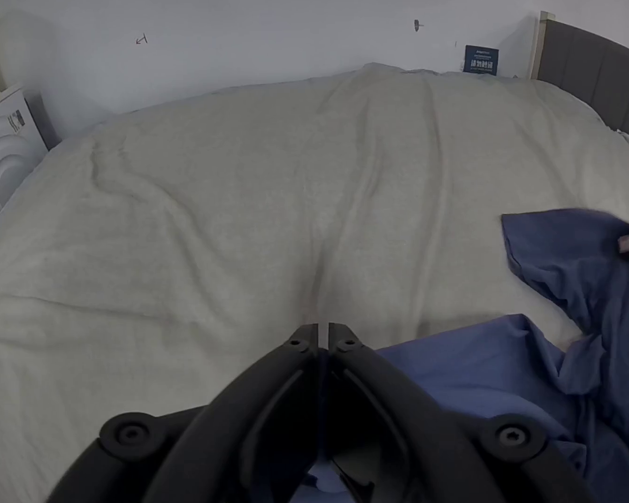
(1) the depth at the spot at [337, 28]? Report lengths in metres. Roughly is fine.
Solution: 0.66 metres.
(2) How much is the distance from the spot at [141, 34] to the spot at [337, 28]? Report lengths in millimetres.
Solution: 697 millimetres.
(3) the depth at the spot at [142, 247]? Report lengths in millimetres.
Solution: 302 millimetres.
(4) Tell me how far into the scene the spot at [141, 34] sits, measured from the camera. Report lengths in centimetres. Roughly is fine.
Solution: 58 centimetres.
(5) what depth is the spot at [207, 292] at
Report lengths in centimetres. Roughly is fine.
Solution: 26 centimetres.
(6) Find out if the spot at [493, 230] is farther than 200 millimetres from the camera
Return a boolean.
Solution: True
